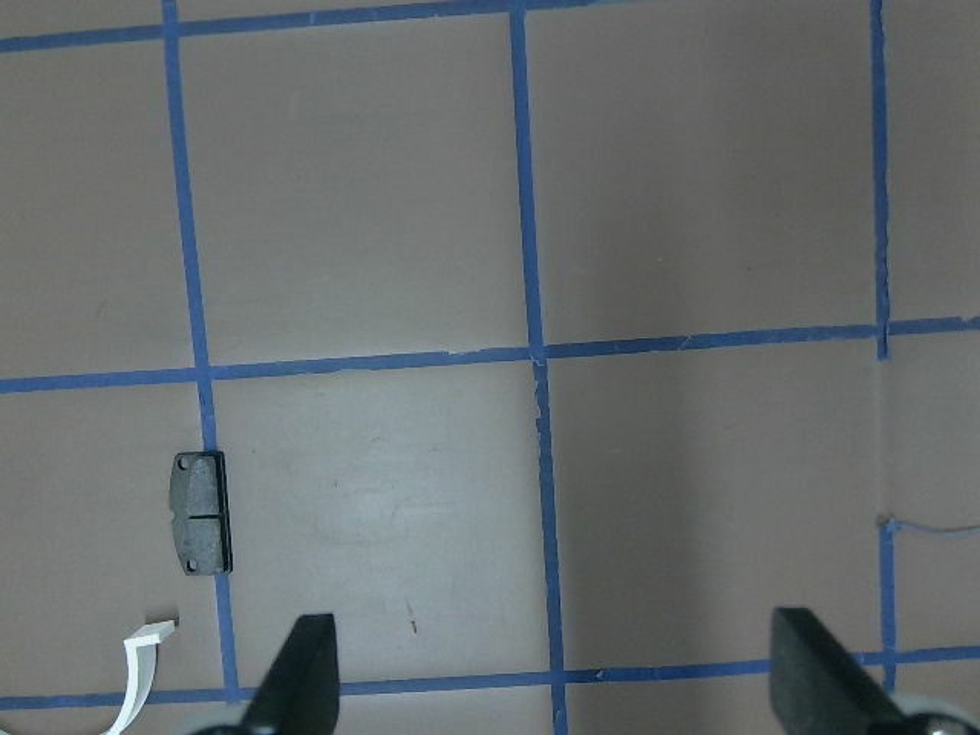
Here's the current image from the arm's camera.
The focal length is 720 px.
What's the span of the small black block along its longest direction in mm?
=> 93
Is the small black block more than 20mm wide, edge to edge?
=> Yes
